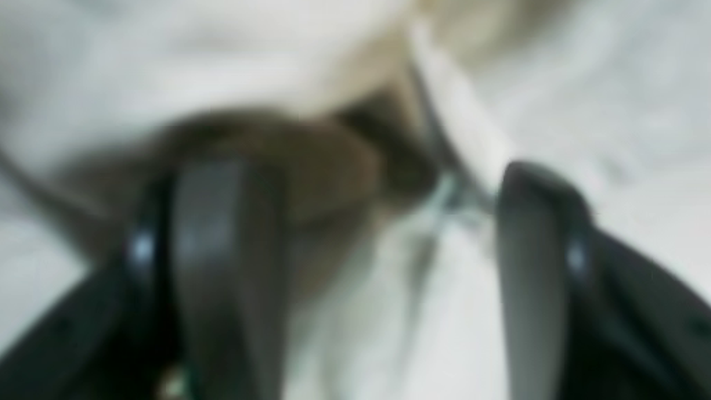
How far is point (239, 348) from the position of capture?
8.7cm

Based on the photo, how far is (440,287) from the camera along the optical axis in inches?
4.84

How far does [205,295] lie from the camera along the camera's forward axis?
8.5 cm

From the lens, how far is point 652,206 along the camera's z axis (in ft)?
0.43

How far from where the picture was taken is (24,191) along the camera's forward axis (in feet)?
0.39

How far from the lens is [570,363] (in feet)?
0.27

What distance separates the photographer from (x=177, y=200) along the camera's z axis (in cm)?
8.9

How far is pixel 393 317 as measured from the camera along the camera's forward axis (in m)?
0.12

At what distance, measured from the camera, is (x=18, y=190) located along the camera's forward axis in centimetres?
11.9
